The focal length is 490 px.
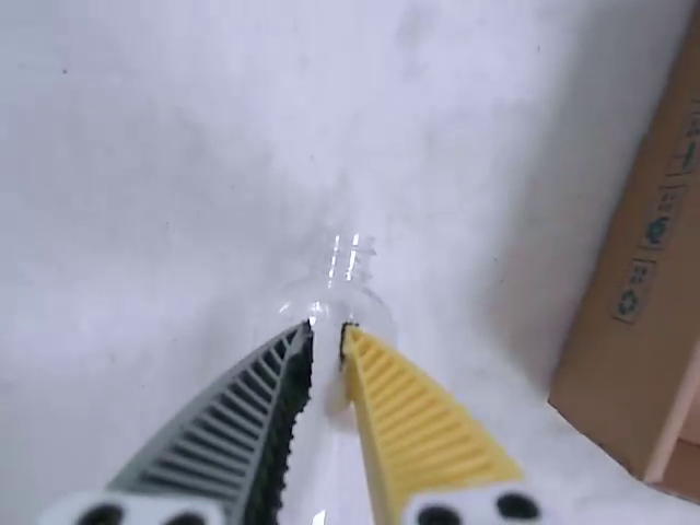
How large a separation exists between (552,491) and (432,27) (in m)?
0.158

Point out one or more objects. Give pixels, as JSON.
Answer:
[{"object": "clear bottle", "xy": [345, 263]}]

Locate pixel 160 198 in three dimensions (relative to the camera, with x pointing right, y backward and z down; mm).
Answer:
(-58, -151, -20)

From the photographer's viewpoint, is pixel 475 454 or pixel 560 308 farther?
pixel 560 308

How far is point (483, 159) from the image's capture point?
0.514 feet

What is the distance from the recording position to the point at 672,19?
157 mm

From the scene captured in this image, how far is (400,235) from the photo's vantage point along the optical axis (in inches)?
6.19

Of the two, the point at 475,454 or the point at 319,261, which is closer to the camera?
the point at 475,454

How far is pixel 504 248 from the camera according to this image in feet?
0.525

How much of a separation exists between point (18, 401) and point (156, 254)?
0.064 meters

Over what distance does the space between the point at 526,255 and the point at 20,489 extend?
7.05 inches

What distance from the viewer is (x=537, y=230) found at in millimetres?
160

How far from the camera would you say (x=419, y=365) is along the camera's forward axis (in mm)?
162

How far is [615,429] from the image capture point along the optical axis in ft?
0.428

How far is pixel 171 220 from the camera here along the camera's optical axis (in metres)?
0.152

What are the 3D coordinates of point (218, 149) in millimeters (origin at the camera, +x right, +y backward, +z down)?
(-40, -150, -35)

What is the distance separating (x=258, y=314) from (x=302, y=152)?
2.07 inches
